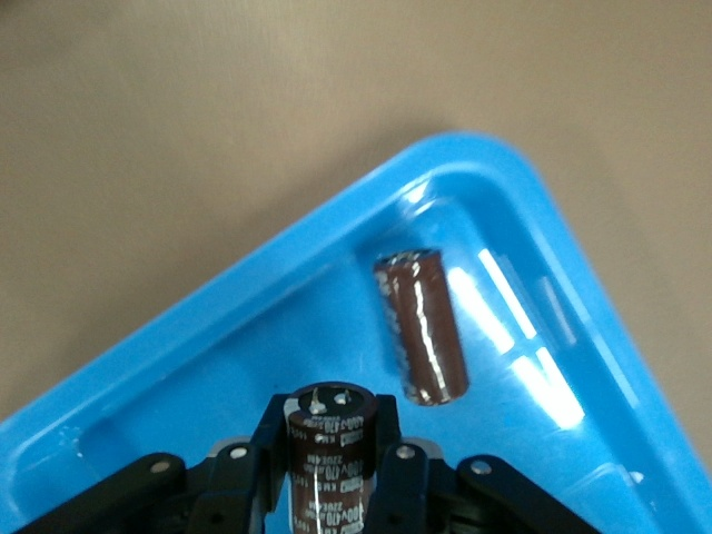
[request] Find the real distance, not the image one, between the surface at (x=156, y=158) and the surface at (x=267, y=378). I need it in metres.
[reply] 0.108 metres
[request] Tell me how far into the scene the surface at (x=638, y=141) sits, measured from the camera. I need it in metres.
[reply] 0.188 metres
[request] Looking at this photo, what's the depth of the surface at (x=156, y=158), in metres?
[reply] 0.182 metres
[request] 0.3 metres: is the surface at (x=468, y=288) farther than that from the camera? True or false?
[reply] false
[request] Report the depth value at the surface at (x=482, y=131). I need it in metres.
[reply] 0.185 metres
